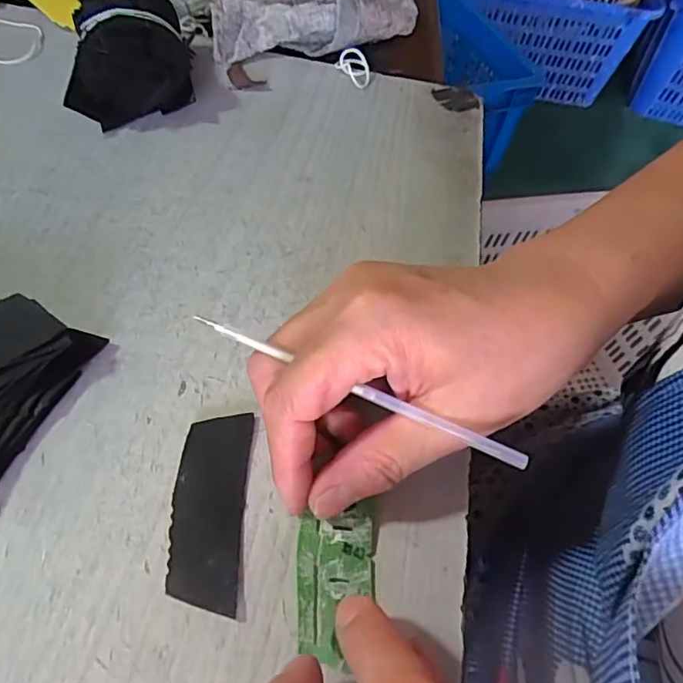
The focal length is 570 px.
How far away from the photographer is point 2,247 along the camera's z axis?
27.1cm

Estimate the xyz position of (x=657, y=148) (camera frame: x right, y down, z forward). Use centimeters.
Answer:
(97.2, -60.0, 181.1)

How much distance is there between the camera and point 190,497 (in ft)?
0.706

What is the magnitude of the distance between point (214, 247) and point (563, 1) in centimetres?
164.4

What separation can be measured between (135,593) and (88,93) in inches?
10.48

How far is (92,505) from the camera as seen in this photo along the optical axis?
8.26 inches

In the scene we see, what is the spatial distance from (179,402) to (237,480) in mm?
43

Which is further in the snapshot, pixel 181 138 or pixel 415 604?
pixel 181 138

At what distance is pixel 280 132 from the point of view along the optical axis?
351mm

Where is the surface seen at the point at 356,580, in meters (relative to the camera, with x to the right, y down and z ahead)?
(0.005, 0.085, 0.206)

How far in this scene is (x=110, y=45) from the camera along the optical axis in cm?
29.8

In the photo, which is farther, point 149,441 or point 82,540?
point 149,441

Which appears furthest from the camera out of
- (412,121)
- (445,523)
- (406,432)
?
(412,121)

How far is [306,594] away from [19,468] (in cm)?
11.9

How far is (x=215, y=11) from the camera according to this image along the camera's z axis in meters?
0.374

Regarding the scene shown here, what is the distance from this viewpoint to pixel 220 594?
19.6cm

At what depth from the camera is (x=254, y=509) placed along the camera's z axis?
217 millimetres

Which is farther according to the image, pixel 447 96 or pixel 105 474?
pixel 447 96

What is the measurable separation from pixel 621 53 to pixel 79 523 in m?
1.921

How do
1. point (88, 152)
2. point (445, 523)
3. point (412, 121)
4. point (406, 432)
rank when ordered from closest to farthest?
point (406, 432)
point (445, 523)
point (88, 152)
point (412, 121)

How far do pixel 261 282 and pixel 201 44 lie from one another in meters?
0.225

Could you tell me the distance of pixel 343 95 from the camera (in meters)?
0.382

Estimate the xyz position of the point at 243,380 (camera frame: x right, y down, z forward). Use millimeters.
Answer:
(-43, 17, 247)
